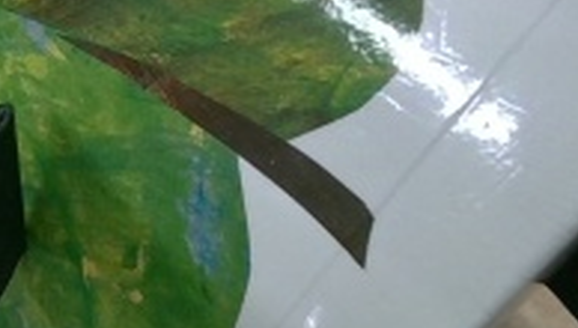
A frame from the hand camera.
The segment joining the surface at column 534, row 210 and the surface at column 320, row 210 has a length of 0.024 m.
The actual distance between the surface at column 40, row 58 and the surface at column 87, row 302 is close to 0.035 m.
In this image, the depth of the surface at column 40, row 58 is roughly 0.089 m.
